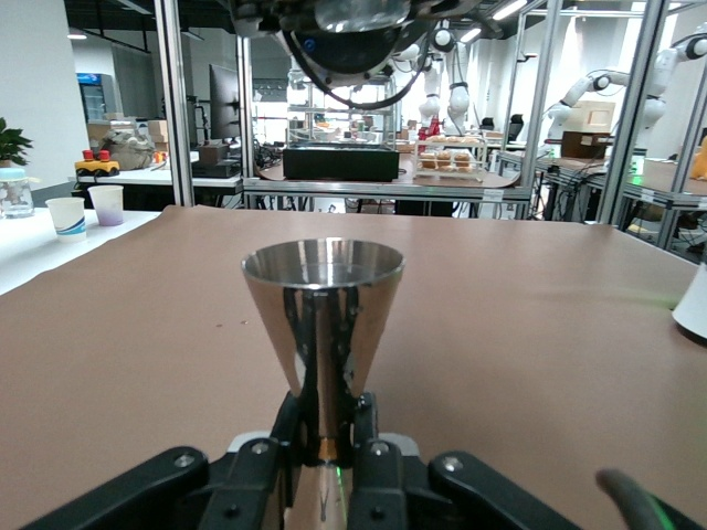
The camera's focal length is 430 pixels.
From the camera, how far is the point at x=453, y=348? 511mm
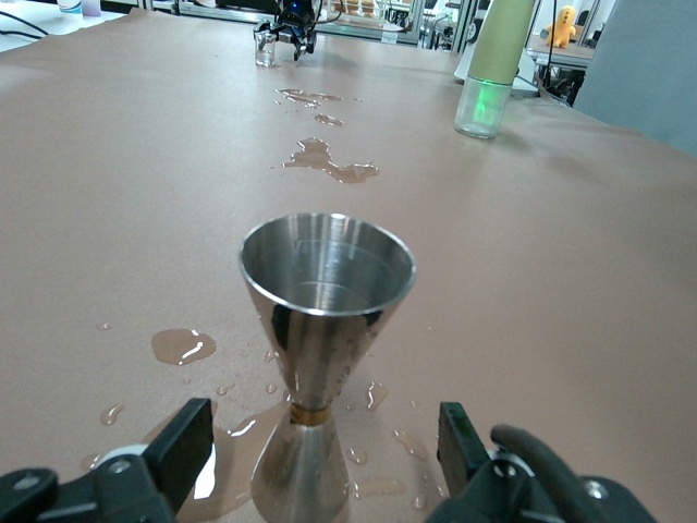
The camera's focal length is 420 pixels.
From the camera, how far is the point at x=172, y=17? 1427mm
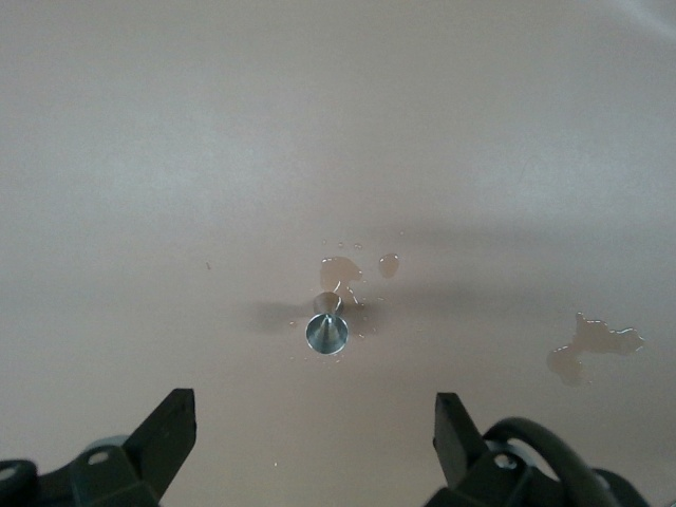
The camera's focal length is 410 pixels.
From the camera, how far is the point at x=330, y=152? 541mm
